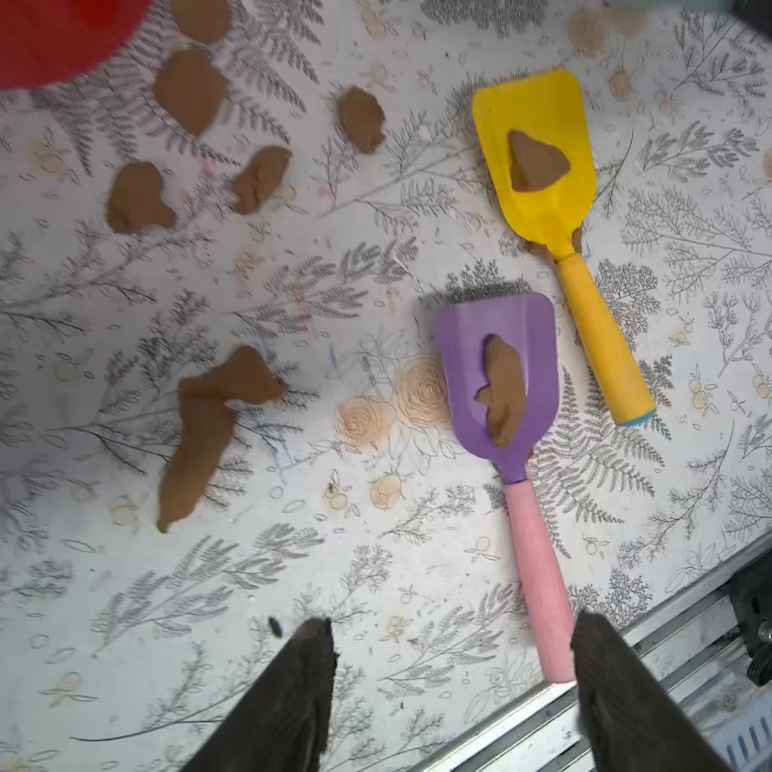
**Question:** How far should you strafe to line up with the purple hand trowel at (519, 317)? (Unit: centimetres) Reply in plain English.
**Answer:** It's 4.2 cm to the right.

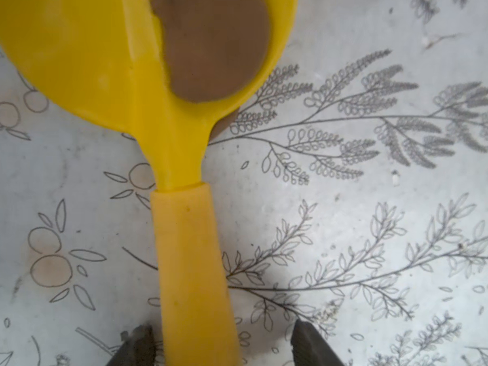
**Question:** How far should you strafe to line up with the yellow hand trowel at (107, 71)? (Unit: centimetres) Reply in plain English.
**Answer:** It's 2.8 cm to the left.

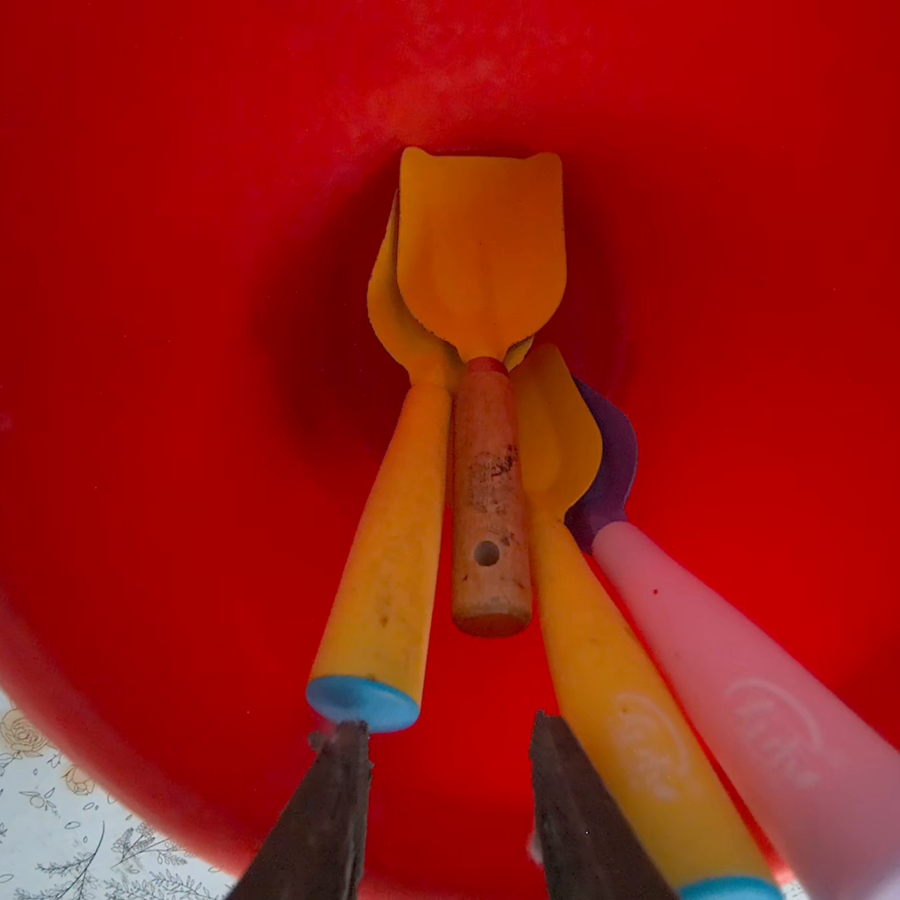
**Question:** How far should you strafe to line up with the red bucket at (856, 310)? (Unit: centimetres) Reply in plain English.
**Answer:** It's 10.5 cm to the right.

